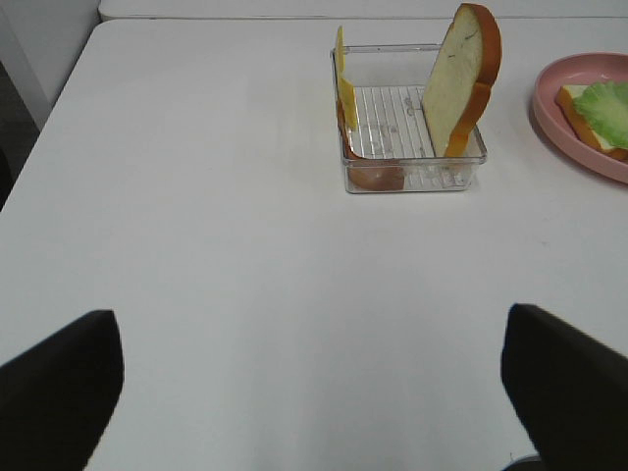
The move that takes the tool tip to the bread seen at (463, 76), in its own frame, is 14.5 centimetres to the right, 3.2 centimetres up and 36.1 centimetres forward.
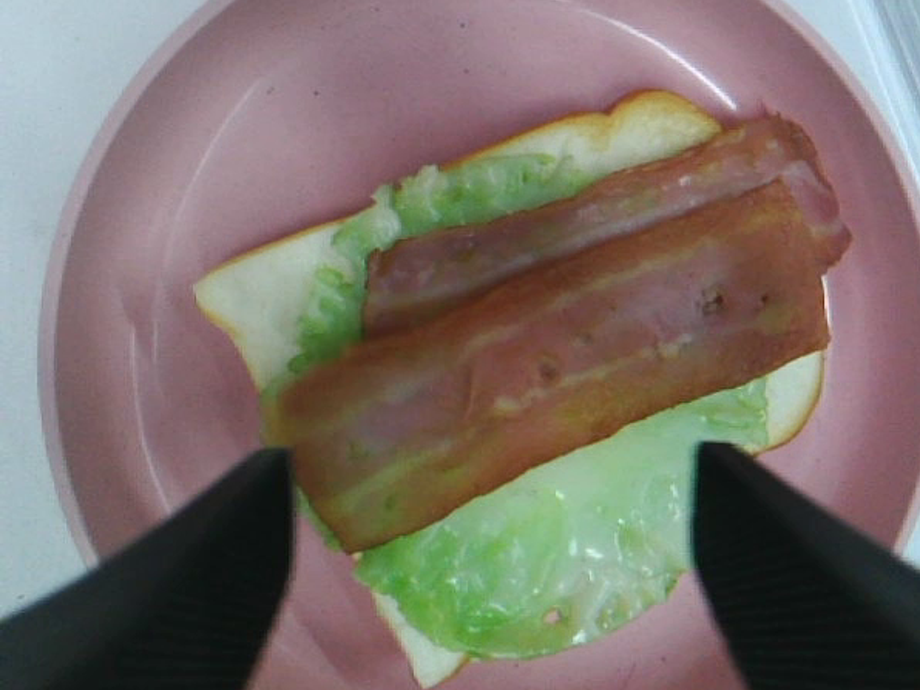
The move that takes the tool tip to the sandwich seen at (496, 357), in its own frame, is 0.2 centimetres to the right, 0.1 centimetres up and 5.0 centimetres forward.
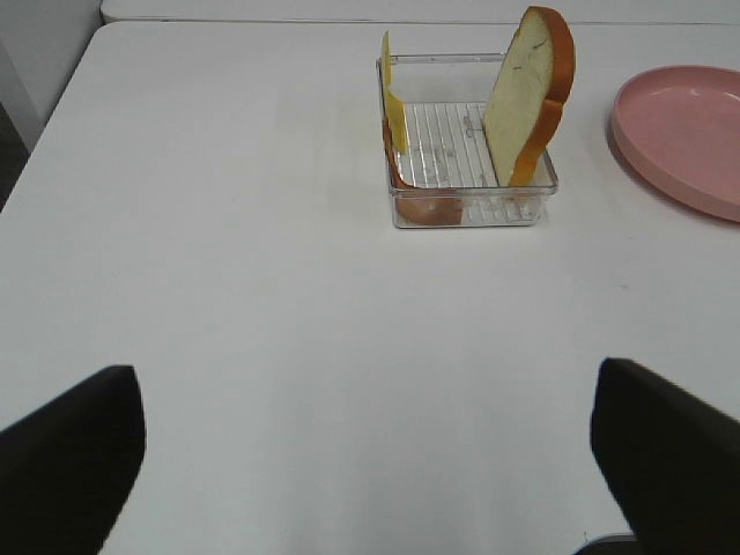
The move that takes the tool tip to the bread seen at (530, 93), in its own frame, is 13.4 centimetres to the right, 2.9 centimetres up and 36.7 centimetres forward.
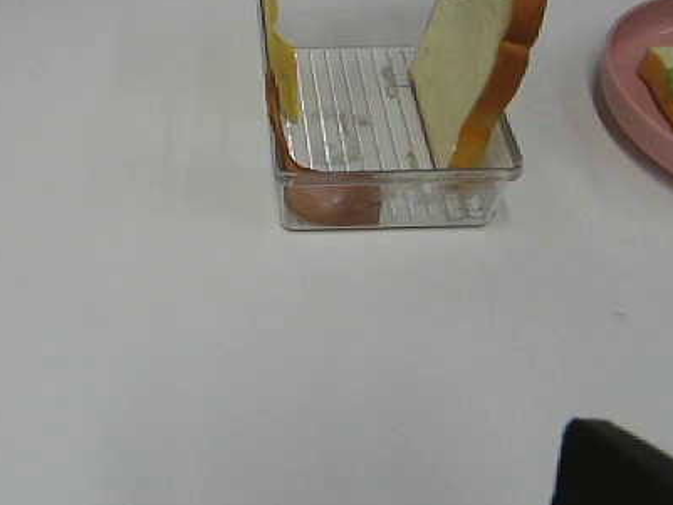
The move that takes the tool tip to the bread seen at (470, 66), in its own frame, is 14.1 centimetres to the right, 1.2 centimetres up and 36.8 centimetres forward.
